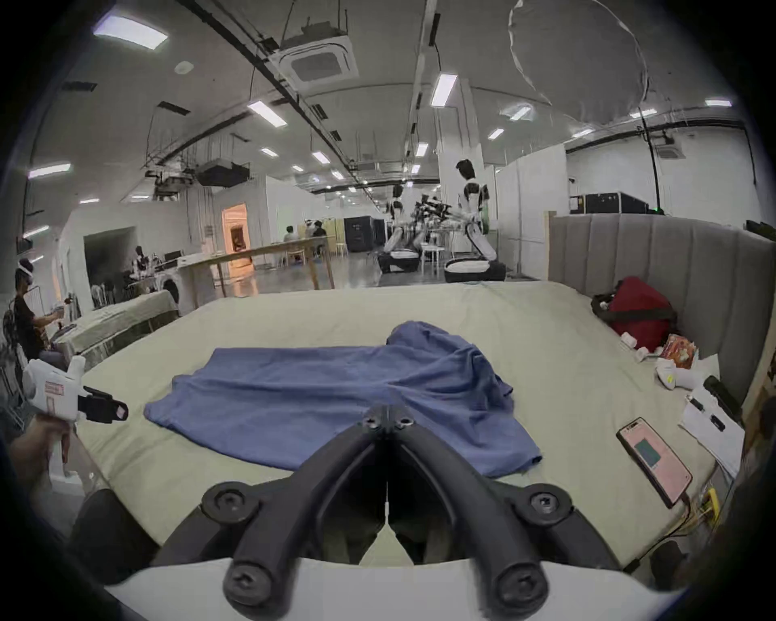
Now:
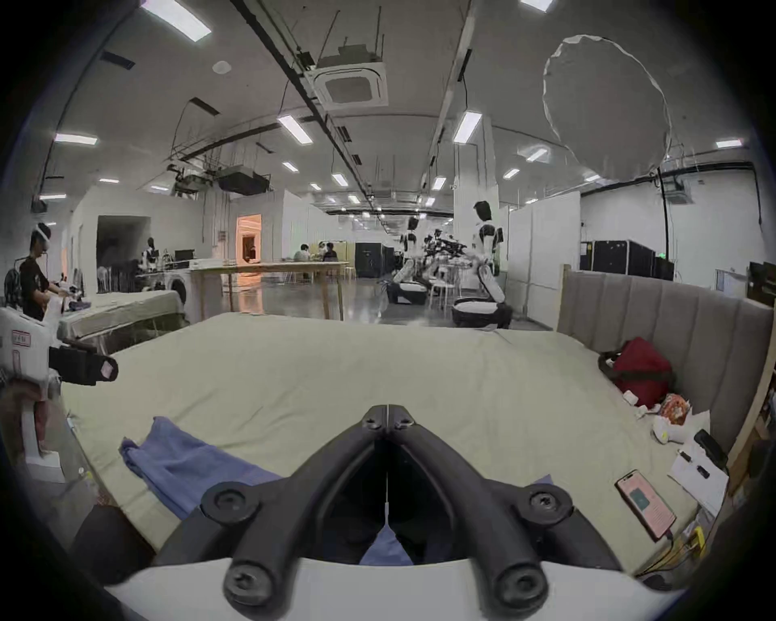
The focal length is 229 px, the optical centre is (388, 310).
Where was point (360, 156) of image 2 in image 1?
[339, 132]
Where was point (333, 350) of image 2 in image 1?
[314, 316]
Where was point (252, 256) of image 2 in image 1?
[243, 246]
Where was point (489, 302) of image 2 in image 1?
[481, 261]
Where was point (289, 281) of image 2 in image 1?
[281, 266]
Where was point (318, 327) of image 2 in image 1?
[304, 299]
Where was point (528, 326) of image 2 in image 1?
[524, 283]
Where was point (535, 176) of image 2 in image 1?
[521, 136]
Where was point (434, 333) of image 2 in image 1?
[419, 290]
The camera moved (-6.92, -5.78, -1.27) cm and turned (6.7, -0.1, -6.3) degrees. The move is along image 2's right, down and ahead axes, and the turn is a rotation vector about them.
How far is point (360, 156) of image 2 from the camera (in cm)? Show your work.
Same point in image 1: (339, 132)
Lens distortion: too large to triangulate
Estimated depth ≈ 736.0 cm
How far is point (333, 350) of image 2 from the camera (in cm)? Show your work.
Same point in image 1: (314, 316)
Lens distortion: small
With the camera's turn undone = (314, 316) rotated by (-6.7, 0.1, 6.3) degrees = (312, 335)
Disparity in x = 312 − 333 = -21 px
Pixels from centre = 312 − 388 = -76 px
Depth = (focal length × move right − pixels from centre × move ahead) / disparity = (229 × (-6.92) − (-76) × (-1.27)) / (-21) = (-1584.68 − 96.52) / (-21) = -1681.2 / (-21) = 80.1 cm
